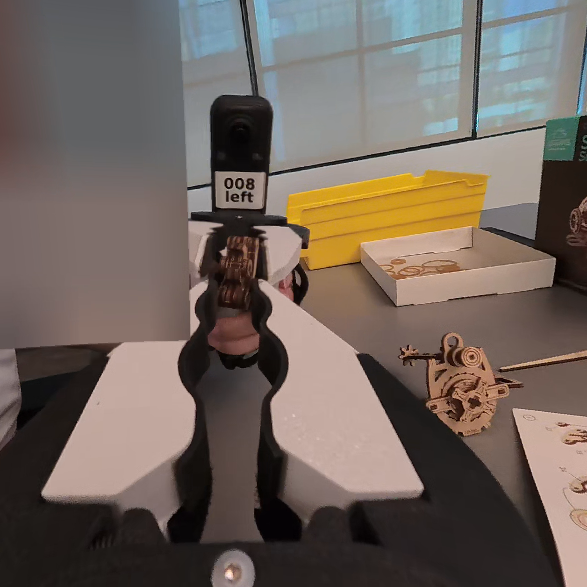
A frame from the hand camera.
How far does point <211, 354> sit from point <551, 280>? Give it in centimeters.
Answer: ~38.3 cm.
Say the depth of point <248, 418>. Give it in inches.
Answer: ~11.6 in.
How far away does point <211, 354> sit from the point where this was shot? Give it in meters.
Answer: ~0.401 m.
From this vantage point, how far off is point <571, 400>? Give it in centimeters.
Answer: ~28.9 cm.
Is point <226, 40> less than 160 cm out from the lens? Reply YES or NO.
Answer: NO.
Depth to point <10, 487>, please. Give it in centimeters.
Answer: ~5.6 cm.
